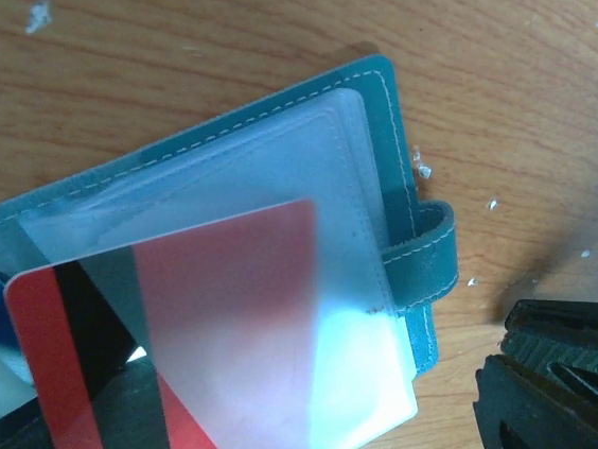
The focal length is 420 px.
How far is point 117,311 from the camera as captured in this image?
73 millimetres

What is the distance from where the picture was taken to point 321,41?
89mm

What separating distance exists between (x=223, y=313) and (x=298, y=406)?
35 millimetres

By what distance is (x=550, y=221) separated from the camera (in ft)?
0.472

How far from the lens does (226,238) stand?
0.264 feet

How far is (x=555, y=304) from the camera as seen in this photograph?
140mm

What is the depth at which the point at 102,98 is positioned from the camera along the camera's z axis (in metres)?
0.076

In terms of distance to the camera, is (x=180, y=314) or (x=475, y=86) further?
(x=475, y=86)

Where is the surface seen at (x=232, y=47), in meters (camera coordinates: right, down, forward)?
(-0.013, -0.035, 0.082)

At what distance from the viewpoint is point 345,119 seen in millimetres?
87

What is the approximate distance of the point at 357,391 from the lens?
0.354 feet

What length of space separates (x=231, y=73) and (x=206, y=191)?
2.5 centimetres

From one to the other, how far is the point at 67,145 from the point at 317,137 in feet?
0.157

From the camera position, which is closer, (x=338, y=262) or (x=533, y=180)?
(x=338, y=262)

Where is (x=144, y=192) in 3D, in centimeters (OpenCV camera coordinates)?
(-2.9, -0.6, 7.7)

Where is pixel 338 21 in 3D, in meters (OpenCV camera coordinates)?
(0.008, -0.043, 0.088)

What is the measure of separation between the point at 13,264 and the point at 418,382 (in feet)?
0.426

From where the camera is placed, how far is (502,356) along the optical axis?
8.8 cm

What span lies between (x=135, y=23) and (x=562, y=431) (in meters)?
0.098

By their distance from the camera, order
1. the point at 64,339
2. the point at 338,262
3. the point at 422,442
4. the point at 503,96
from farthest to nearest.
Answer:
the point at 422,442 > the point at 503,96 > the point at 338,262 > the point at 64,339

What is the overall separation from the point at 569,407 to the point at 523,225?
0.084m

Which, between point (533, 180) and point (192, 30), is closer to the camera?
point (192, 30)

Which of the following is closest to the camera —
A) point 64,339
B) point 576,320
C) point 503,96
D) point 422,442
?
point 64,339
